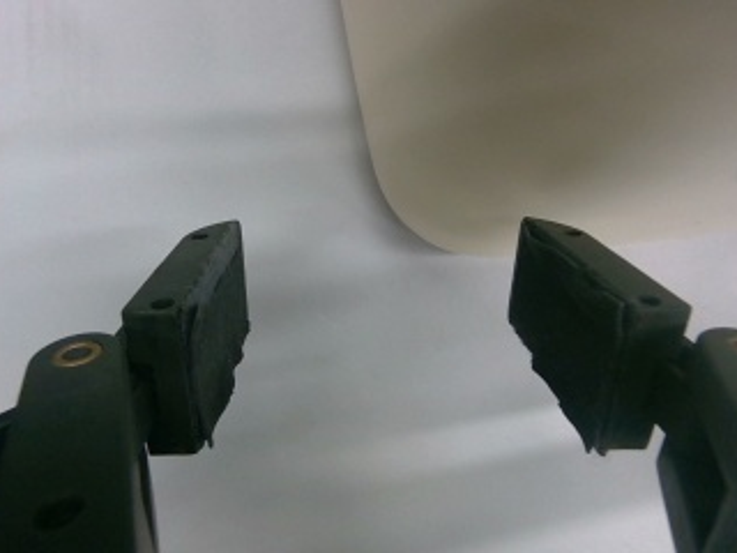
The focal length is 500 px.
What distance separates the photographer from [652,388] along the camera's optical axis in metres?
0.08

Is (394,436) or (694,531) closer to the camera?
(694,531)

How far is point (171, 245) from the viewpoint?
0.14 meters

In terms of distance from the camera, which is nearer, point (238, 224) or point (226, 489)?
point (238, 224)

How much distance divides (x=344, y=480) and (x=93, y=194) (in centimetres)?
11.1

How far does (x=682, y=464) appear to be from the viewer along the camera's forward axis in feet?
0.23

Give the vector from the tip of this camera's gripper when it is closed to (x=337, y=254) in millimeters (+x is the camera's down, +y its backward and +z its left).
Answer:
(-2, -48, 10)

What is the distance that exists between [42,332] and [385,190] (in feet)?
0.35

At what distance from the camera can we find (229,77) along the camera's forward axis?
6.29 inches

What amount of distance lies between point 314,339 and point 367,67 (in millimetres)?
90

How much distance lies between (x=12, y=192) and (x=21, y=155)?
0.01 m

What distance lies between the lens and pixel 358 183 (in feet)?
0.53

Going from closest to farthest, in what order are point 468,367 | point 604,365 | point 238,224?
point 604,365, point 238,224, point 468,367

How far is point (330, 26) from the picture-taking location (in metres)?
0.17

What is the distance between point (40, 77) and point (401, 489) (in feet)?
0.54

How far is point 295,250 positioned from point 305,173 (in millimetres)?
25

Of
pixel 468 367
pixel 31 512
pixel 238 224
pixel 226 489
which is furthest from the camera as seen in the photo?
pixel 468 367

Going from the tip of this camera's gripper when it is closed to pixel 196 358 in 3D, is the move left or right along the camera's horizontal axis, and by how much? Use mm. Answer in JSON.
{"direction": "left", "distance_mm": 27}

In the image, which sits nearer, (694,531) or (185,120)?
(694,531)

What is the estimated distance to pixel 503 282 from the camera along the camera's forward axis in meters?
0.17

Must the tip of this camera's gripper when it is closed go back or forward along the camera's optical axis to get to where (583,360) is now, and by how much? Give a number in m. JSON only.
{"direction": "back", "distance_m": 0.022}

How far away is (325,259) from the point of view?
155 millimetres

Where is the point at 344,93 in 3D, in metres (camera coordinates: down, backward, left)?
(-0.062, -0.168, 0.008)

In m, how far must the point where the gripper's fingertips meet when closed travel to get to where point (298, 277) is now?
0.05

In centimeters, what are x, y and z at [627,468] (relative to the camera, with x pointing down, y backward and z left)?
(6.2, -16.4, -8.3)

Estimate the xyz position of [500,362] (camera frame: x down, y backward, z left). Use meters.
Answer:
(0.027, -0.161, -0.042)

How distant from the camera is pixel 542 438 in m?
0.16
